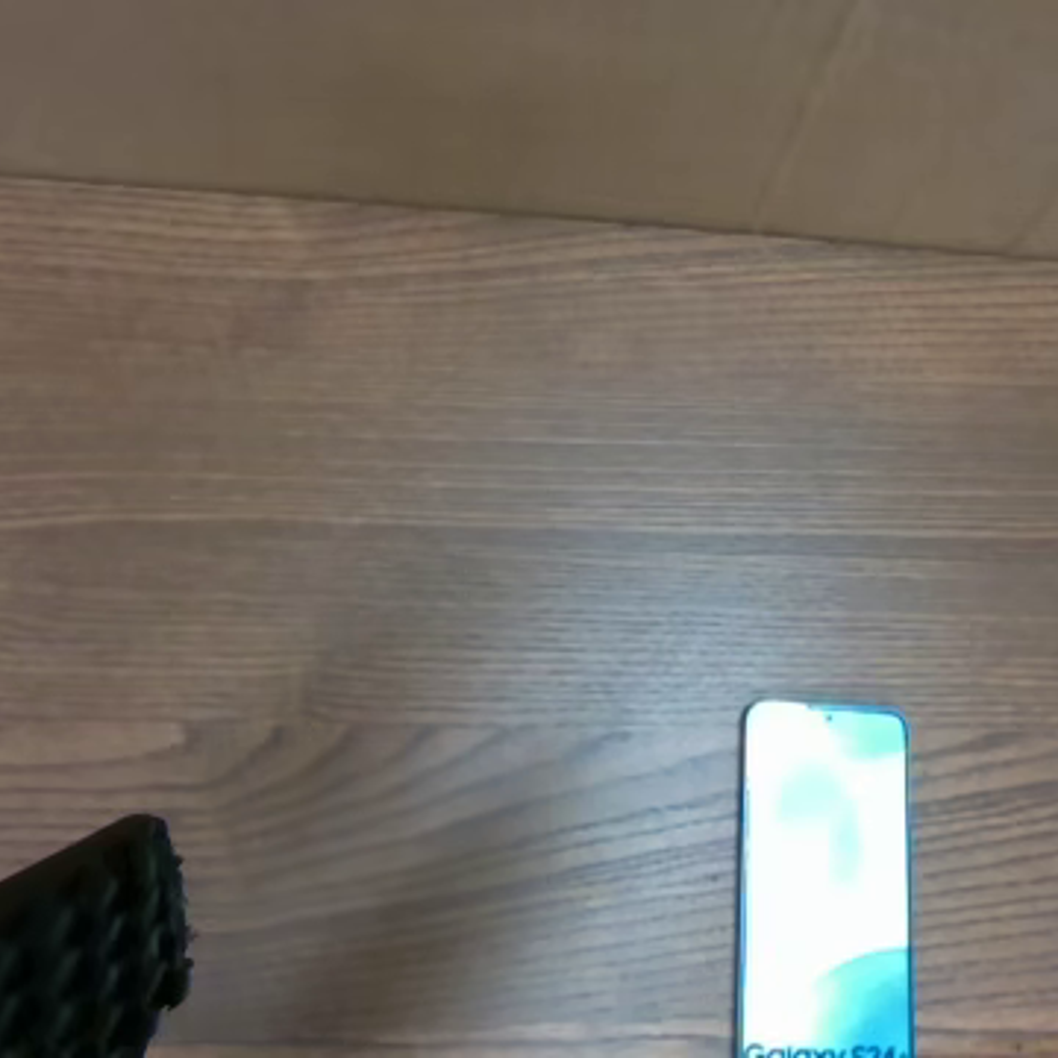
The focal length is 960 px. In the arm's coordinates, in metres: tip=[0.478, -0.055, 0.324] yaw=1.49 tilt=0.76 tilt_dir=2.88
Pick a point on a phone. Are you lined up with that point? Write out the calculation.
Phone: pixel (827, 968)
Going straight down, the gripper lands at: (505, 827)
Gap right in the image ≈ 0.137 m
Gap up in the image ≈ -0.057 m
Image right, in the arm's axes = (cos(yaw), sin(yaw)) = (cos(1.49), sin(1.49)) = (0.081, 0.997)
Image up, in the arm's axes = (-sin(yaw), cos(yaw)) = (-0.997, 0.081)
Move = gap right * image right + gap up * image up = 0.137 * (0.081, 0.997) + (-0.057) * (-0.997, 0.081) = (0.068, 0.132) m
New position = tip + move = (0.478, -0.055) + (0.068, 0.132) = (0.546, 0.077) m
Length of the move = sqrt(0.068^2 + 0.132^2) = 0.148 m
Lined up (within 0.02 m)? 0.148 >= 0.02, so no
